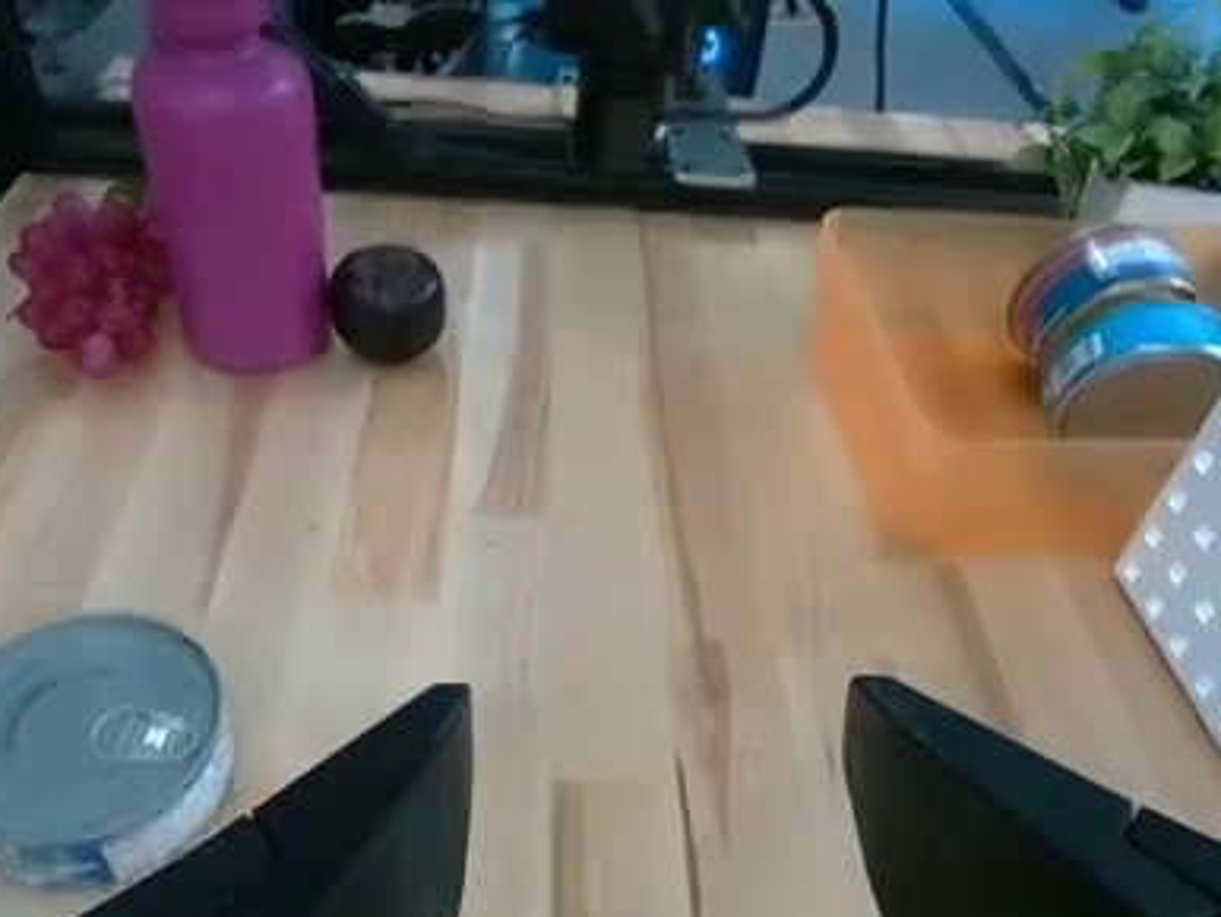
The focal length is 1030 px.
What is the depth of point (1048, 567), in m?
0.444
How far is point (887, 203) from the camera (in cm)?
64.3
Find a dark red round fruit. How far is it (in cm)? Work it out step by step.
Pixel: (387, 289)
Opposite edges: (387, 245), (387, 362)
Span in the image = 362 - 245 = 117 px
Real span: about 5.5 cm
Depth = focal length * real span / span in the image = 1030 * 5.5 / 117 = 48.4 cm
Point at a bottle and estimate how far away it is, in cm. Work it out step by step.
Pixel: (219, 80)
Opposite edges: (150, 191), (317, 178)
Span in the image = sqrt((317 - 150)^2 + (191 - 178)^2) = 168 px
Real span: about 7.0 cm
Depth = focal length * real span / span in the image = 1030 * 7.0 / 168 = 42.9 cm
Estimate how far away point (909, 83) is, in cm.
314.7
